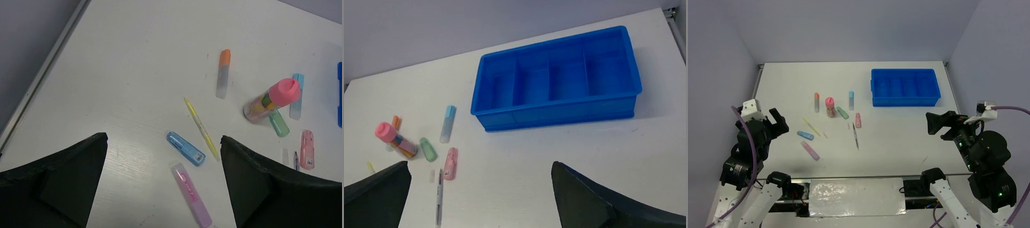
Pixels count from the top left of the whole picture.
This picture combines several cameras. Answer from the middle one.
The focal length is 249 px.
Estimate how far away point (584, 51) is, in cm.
58.1
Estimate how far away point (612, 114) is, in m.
0.51
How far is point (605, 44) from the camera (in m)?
0.57
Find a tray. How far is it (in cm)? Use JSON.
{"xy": [560, 109], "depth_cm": 51.6}
